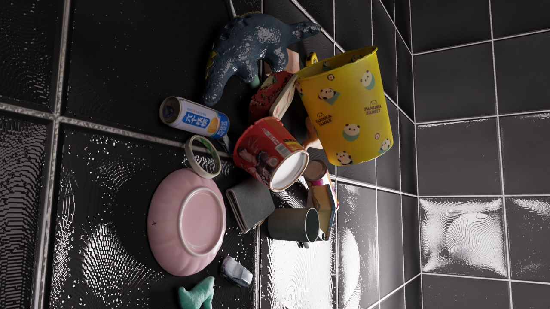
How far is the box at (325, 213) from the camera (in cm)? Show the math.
Opposite edges: (315, 185), (327, 240)
Actual size ≈ 14.9 cm
Size in the image = √((327 - 315)² + (240 - 185)²) = 56 px
Focal length ≈ 390 px
Distance = focal length · actual size / size in the image = 390 · 14.9 / 56 = 103.8 cm
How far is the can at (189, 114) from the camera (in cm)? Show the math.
Opposite edges: (159, 106), (229, 127)
Actual size ≈ 13.2 cm
Size in the image = √((229 - 159)² + (127 - 106)²) = 73 px
Distance = focal length · actual size / size in the image = 390 · 13.2 / 73 = 70.5 cm
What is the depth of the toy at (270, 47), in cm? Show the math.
Opposite edges: (202, 101), (319, 25)
Actual size ≈ 29.3 cm
Size in the image = √((319 - 202)² + (101 - 25)²) = 140 px
Distance = focal length · actual size / size in the image = 390 · 29.3 / 140 = 81.6 cm
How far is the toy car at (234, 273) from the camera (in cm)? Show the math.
Opposite edges: (221, 263), (251, 281)
Actual size ≈ 7.2 cm
Size in the image = √((251 - 221)² + (281 - 263)²) = 35 px
Distance = focal length · actual size / size in the image = 390 · 7.2 / 35 = 80.2 cm
